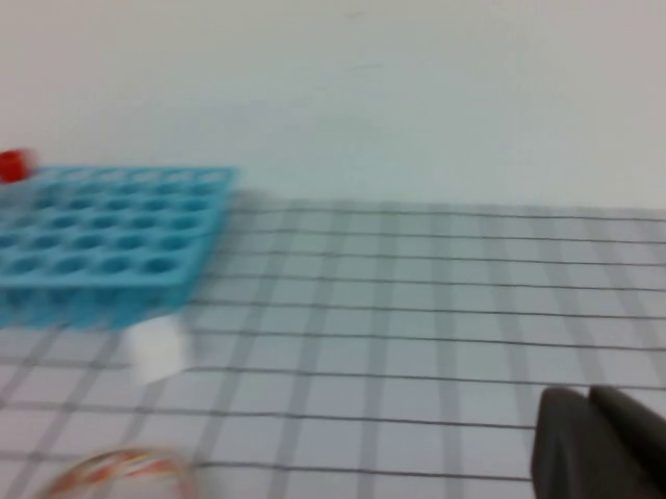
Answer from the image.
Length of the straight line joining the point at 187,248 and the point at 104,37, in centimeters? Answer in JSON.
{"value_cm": 22.4}

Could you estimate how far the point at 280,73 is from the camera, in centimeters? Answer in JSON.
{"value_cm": 53.3}

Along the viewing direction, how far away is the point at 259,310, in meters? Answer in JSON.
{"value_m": 0.452}

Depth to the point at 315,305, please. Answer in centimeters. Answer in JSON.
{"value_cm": 45.7}

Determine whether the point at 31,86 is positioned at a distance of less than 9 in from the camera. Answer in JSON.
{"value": false}

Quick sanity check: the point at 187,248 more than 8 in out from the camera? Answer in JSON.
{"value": true}

